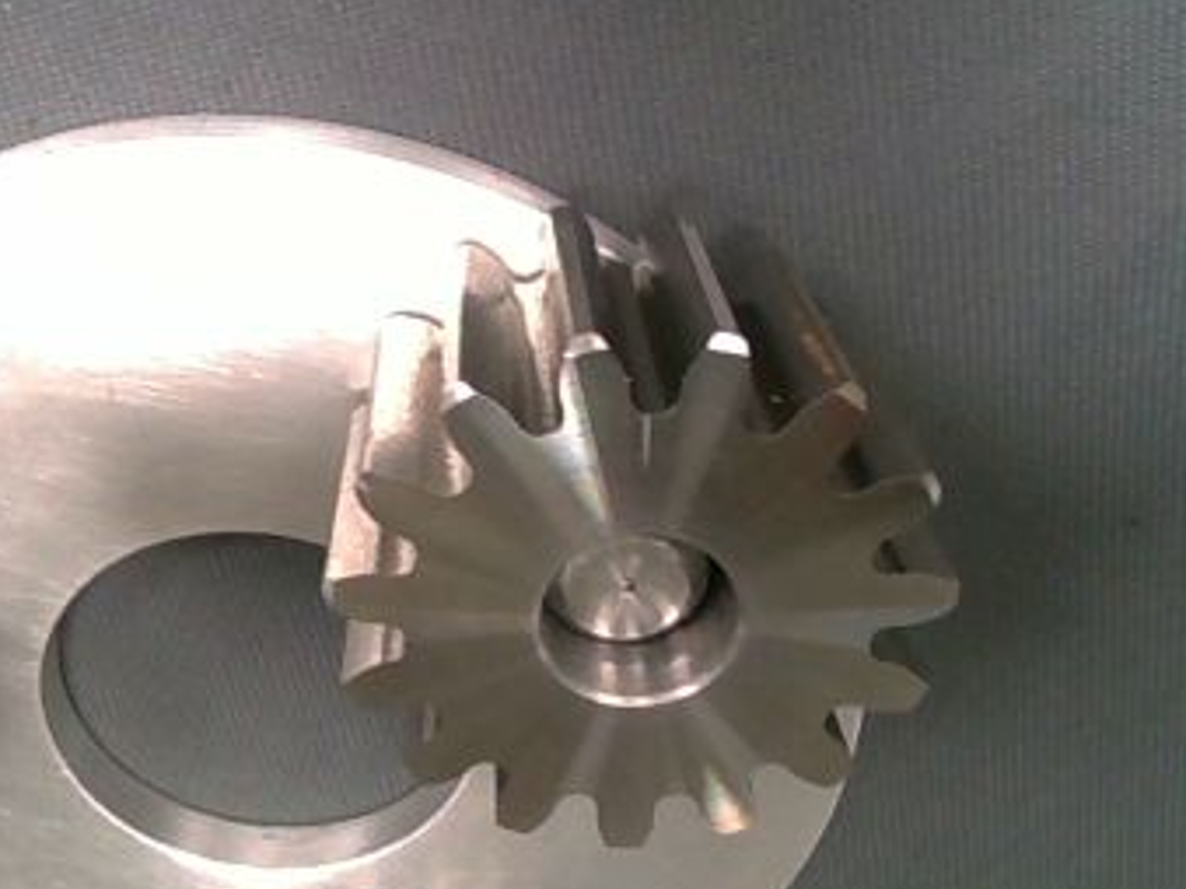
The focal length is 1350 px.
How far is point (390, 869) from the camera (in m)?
0.166
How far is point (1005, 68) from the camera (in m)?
0.126
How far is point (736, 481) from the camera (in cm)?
10.1
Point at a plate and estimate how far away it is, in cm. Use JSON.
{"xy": [85, 309], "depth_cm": 13.2}
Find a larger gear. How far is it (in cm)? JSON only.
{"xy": [641, 575], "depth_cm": 11.3}
